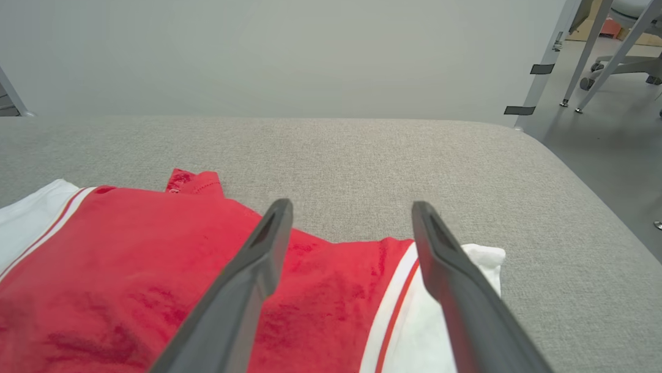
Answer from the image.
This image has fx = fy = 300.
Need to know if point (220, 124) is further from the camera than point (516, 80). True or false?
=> false
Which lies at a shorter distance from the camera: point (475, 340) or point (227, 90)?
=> point (475, 340)
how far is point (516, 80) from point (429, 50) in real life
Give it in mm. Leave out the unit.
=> 199
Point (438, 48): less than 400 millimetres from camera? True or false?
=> false
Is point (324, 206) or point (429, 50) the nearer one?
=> point (324, 206)
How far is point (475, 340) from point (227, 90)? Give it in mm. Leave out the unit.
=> 686
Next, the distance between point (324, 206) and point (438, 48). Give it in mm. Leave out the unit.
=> 460
